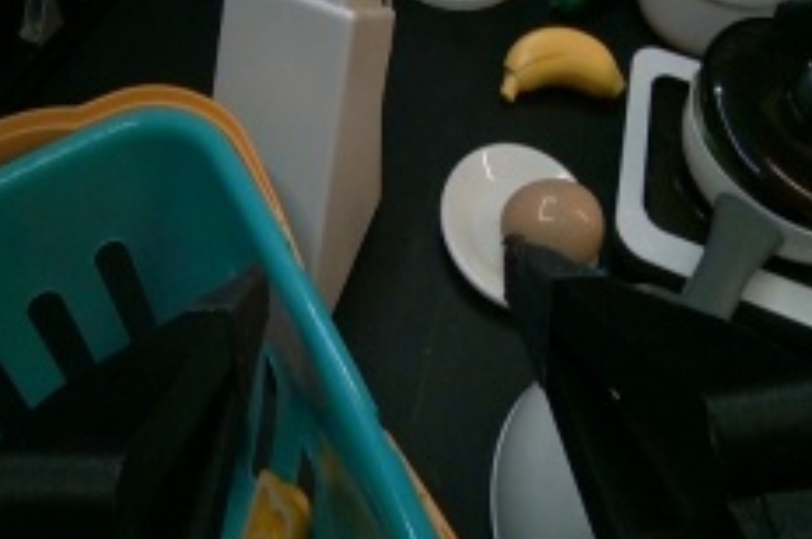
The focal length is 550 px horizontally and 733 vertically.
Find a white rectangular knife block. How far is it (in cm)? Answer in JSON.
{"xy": [302, 89], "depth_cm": 27.3}
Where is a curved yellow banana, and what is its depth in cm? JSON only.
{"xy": [561, 61], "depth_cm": 43.1}
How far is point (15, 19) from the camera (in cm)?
44.4
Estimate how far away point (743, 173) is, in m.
0.308
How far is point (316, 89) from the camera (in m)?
0.270
